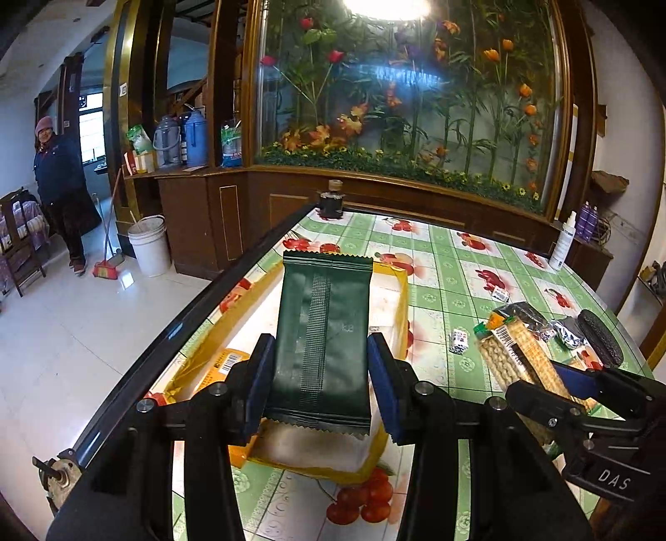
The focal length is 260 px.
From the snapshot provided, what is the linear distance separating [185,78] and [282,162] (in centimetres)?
132.2

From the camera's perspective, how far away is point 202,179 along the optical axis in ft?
4.09

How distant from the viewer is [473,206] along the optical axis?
1.13 m

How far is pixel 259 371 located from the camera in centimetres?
9.0

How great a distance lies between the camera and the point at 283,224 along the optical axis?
56.2 cm

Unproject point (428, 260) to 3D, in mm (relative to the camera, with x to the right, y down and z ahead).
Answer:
(213, -24, 476)

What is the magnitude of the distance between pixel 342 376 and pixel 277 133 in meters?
1.45

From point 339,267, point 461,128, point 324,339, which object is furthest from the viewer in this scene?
point 461,128

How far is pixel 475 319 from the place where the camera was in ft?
1.09

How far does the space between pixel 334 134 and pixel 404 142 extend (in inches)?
14.43

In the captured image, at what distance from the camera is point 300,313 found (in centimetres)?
12.6

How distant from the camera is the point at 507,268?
1.550ft

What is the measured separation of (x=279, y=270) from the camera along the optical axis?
0.38 meters

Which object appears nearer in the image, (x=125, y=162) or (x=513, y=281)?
(x=513, y=281)

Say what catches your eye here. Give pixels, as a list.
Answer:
- yellow-rimmed white tray (398, 304)

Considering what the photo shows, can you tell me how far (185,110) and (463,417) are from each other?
205.8cm

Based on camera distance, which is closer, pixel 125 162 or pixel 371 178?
pixel 371 178

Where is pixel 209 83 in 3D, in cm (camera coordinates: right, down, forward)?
(-63.3, -109.2, 107.3)
